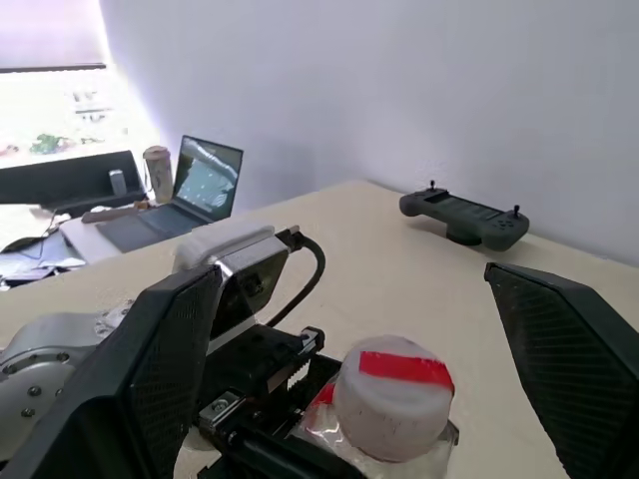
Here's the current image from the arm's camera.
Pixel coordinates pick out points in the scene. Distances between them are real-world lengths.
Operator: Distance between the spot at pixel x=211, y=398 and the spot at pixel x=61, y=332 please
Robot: approx 4.4 inches
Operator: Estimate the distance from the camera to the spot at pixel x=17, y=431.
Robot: 7.4 inches.
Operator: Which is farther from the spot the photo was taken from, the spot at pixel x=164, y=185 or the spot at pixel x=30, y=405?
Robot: The spot at pixel x=164, y=185 is the more distant one.
